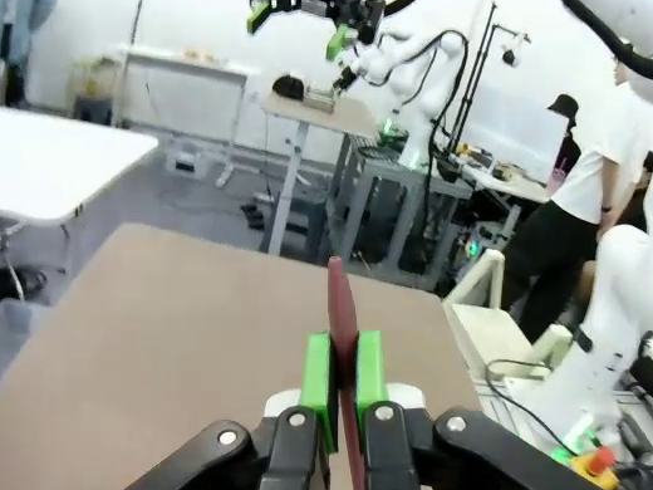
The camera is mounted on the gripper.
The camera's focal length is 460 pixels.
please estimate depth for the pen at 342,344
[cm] about 13.9 centimetres
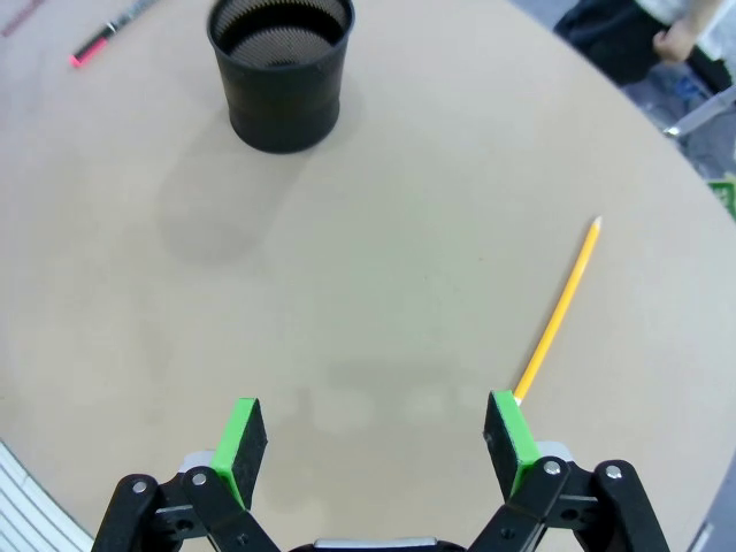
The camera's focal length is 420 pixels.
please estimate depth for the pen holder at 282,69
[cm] about 18.8 centimetres
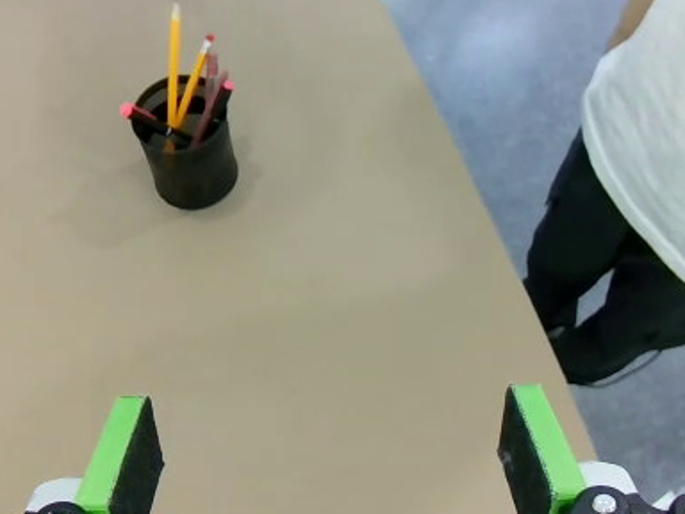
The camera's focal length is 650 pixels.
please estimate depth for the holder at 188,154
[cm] about 51.1 centimetres
